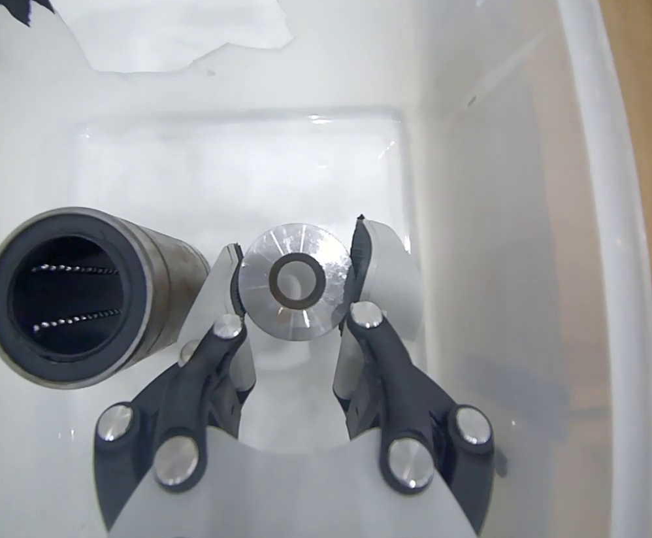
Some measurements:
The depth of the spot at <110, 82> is 0.122m.
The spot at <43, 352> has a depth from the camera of 0.081m.
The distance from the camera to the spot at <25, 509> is 0.140m.
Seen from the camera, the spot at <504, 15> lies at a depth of 0.088m.
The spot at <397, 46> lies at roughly 0.117m from the camera.
